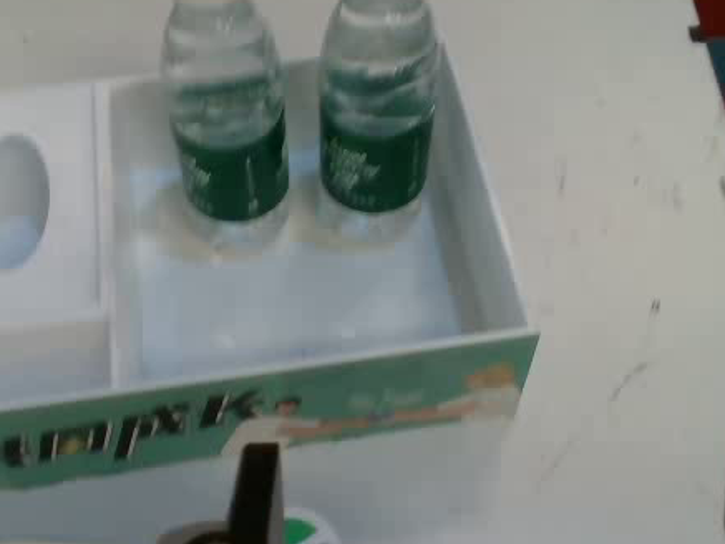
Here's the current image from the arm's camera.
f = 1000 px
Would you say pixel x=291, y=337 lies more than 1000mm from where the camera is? No.
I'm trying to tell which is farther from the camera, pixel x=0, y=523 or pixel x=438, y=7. pixel x=438, y=7
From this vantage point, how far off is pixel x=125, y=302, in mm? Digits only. 507
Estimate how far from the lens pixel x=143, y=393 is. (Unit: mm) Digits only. 450
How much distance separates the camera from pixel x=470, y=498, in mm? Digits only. 503
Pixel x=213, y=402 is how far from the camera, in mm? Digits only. 465
